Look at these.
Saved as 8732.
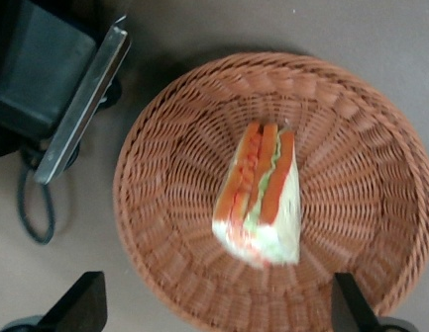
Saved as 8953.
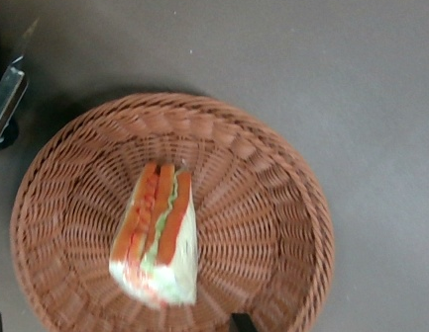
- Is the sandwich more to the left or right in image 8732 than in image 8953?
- Right.
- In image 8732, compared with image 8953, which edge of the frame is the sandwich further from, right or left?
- Left.
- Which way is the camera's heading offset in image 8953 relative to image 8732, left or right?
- Right.
